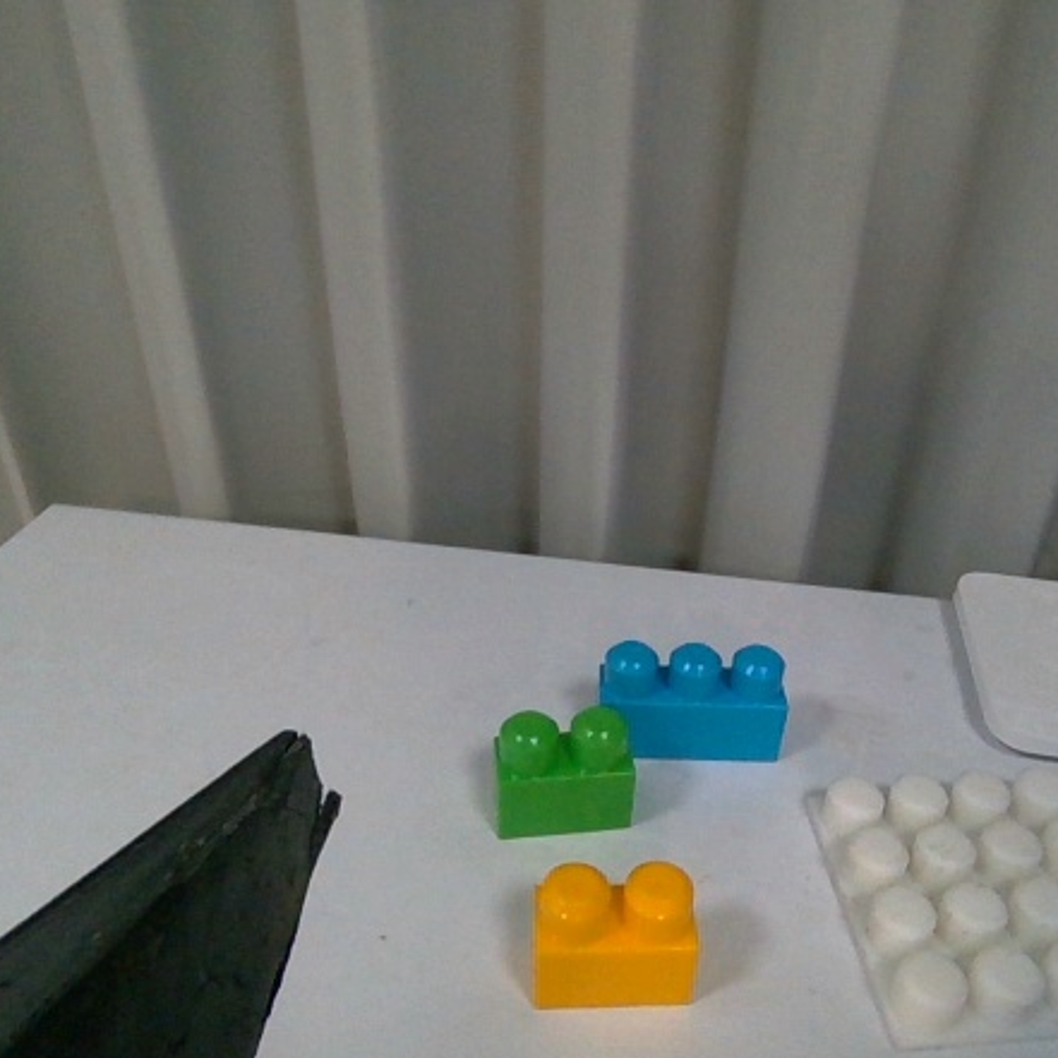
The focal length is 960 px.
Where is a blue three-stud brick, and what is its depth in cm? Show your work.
Position in the image: (694, 701)
Endpoints: (598, 699), (787, 703)
Apparent size = sqrt((787 - 598)^2 + (703 - 699)^2) = 189 px
Physical size ≈ 9.7 cm
Depth = focal length * physical size / apparent size = 960 * 9.7 / 189 = 49.3 cm
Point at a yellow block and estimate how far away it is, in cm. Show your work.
Position in the image: (617, 939)
Endpoints: (533, 935), (699, 935)
Apparent size = 699 - 533 = 166 px
Physical size ≈ 6.4 cm
Depth = focal length * physical size / apparent size = 960 * 6.4 / 166 = 37.0 cm
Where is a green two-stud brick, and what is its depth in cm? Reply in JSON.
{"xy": [564, 773], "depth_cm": 44.0}
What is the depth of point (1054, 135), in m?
0.54
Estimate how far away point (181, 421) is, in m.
0.70
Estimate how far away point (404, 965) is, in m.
0.40
